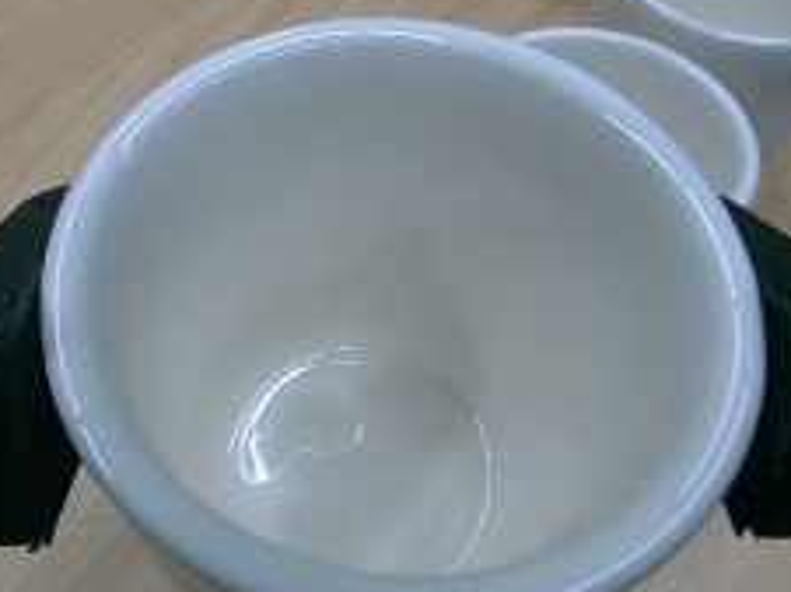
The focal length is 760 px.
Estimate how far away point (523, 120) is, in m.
0.097
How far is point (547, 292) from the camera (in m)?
0.104
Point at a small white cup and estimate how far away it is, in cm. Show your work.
Position in the image: (649, 71)
Endpoints: (578, 29), (759, 167)
Size in the image = sqrt((759 - 578)^2 + (167 - 29)^2) = 228 px
Physical size ≈ 4.9 cm
Distance = focal length * physical size / size in the image = 760 * 4.9 / 228 = 16.3 cm
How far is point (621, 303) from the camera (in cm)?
9.3
